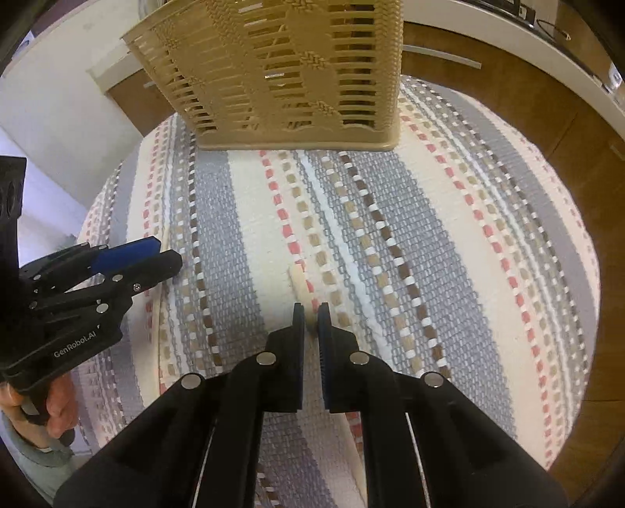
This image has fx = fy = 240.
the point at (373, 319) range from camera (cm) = 12.6
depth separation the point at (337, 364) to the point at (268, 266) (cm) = 7.3
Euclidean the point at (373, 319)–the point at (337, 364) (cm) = 5.8
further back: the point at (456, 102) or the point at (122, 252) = point at (456, 102)
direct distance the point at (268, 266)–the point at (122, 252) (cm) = 11.2
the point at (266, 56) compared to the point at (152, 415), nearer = point at (152, 415)
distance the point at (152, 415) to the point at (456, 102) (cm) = 30.2
